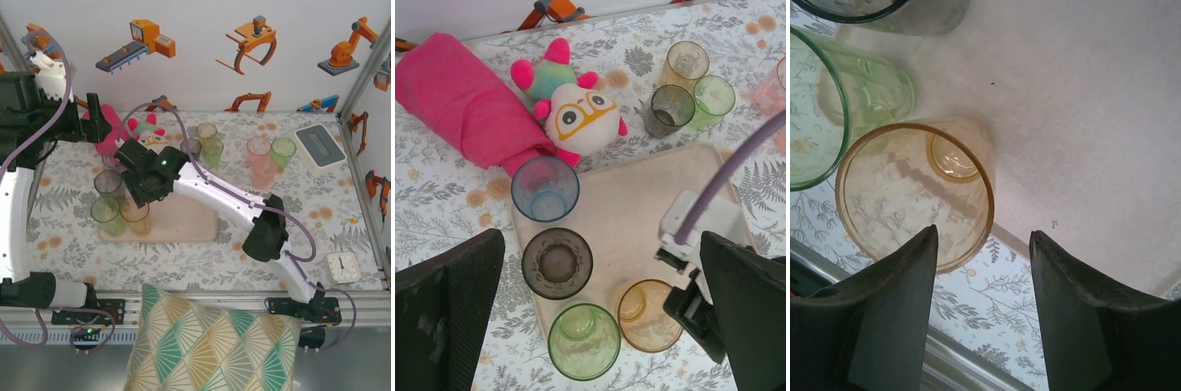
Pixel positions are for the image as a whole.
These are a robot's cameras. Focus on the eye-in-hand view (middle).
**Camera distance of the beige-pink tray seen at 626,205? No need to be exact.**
about 54 cm

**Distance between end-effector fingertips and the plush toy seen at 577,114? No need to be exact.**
about 36 cm

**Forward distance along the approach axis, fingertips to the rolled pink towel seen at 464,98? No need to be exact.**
about 33 cm

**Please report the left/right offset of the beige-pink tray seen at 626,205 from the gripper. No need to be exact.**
4 cm to the right

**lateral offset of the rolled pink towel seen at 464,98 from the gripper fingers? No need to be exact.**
20 cm to the left

